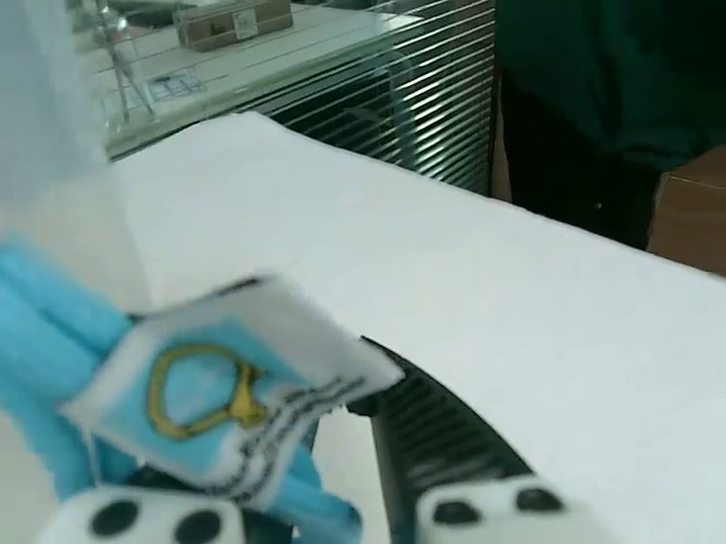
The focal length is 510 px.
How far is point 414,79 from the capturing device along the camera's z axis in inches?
35.03

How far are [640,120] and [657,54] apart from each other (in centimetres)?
7.2

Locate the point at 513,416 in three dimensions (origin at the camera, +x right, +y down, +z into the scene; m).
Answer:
(0.072, 0.075, 0.267)

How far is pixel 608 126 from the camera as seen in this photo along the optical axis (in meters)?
0.605

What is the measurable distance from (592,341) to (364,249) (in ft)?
0.567

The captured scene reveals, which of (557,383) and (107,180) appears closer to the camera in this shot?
(557,383)

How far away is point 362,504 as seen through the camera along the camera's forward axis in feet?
0.773

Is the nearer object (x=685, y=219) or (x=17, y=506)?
(x=17, y=506)

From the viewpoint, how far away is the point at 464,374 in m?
0.291

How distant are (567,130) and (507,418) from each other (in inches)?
19.08

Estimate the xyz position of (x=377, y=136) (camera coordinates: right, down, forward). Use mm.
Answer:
(5, -237, 891)

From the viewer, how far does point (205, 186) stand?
1.616 feet

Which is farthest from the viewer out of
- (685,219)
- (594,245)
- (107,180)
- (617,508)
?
(685,219)

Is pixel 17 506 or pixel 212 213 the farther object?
pixel 212 213

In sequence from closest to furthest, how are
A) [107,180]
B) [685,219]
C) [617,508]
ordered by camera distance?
[617,508]
[107,180]
[685,219]

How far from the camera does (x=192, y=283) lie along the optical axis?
37.5cm

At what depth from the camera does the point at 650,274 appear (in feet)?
1.126

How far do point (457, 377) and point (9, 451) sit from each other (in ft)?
0.804

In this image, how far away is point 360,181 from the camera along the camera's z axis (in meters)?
0.475

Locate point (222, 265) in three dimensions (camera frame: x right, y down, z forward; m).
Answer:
(-0.115, -0.005, 0.389)

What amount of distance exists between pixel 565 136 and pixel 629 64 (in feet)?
0.375

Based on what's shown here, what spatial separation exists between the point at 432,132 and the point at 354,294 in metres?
0.696

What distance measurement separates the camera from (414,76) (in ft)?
2.905
